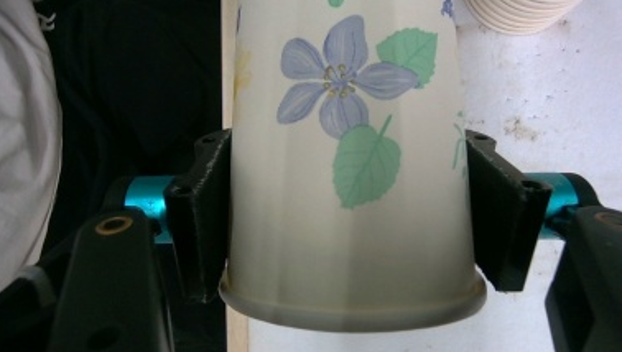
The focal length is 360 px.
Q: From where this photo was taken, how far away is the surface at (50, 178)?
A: 0.349 metres
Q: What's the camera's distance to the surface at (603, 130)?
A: 0.223 metres
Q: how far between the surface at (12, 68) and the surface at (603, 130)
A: 0.480 metres
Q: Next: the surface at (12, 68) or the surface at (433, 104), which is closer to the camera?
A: The surface at (433, 104)
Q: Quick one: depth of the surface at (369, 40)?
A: 0.078 metres
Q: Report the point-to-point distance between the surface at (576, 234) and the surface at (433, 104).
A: 0.038 metres
